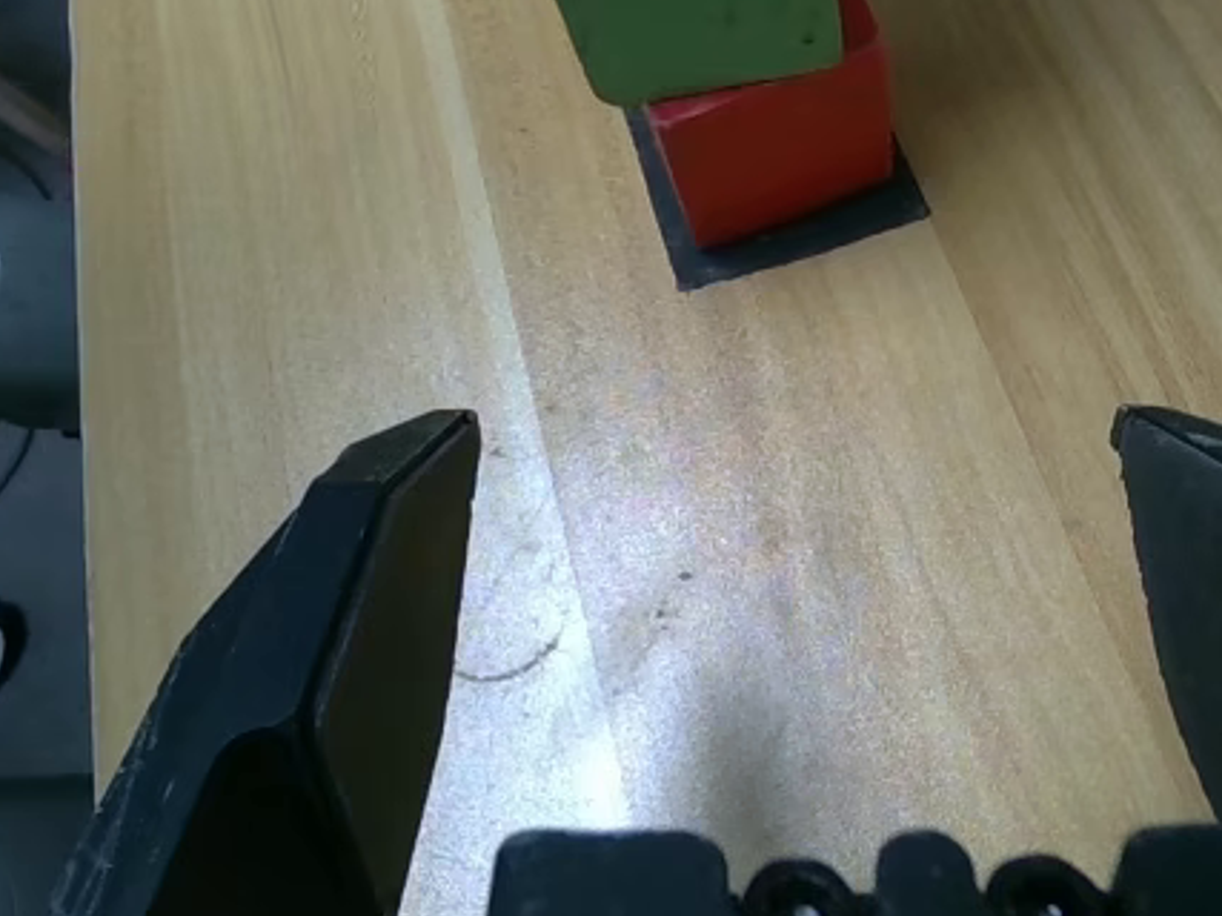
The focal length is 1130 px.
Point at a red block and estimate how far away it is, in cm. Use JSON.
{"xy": [762, 156], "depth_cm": 19.3}
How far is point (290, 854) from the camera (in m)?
0.08
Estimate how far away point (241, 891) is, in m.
0.08
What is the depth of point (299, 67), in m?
0.25
